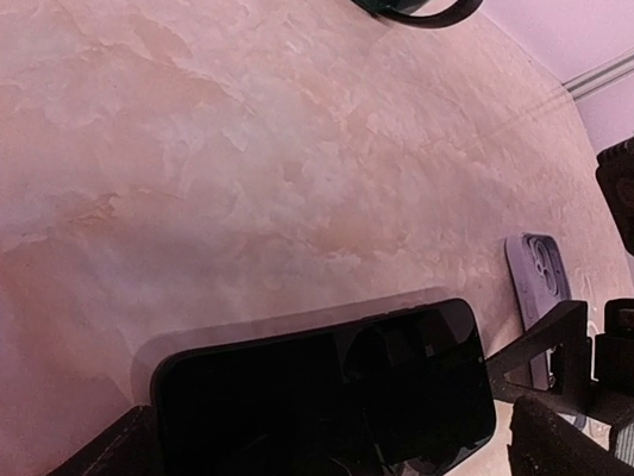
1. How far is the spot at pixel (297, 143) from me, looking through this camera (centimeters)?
It's 16.5cm away.
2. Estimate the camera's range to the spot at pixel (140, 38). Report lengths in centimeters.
I'd say 13.2cm.
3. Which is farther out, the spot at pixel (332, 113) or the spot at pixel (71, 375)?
Probably the spot at pixel (332, 113).
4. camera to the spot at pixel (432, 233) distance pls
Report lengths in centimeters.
About 20.3cm.
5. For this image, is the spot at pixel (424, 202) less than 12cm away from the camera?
no
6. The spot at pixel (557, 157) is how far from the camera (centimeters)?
The spot at pixel (557, 157) sits about 40.0cm away.
